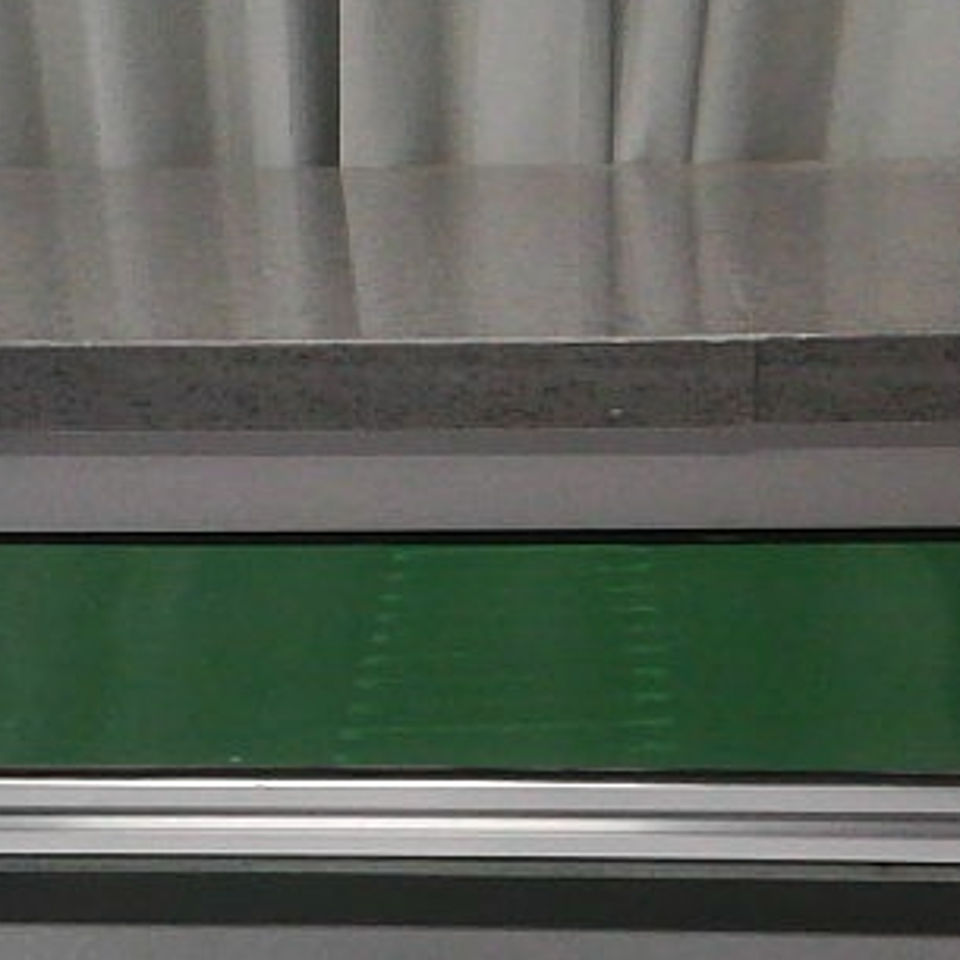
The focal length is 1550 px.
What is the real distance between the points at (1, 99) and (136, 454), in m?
0.740
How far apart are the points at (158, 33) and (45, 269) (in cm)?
22.1
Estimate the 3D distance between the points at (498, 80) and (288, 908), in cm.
94.6
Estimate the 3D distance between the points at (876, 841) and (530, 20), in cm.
98.8
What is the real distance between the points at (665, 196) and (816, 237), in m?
0.152
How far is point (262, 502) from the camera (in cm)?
69.6
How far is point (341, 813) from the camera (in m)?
0.367
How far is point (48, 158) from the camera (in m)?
1.328
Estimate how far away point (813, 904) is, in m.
0.423
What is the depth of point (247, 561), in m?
0.479
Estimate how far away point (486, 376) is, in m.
0.652
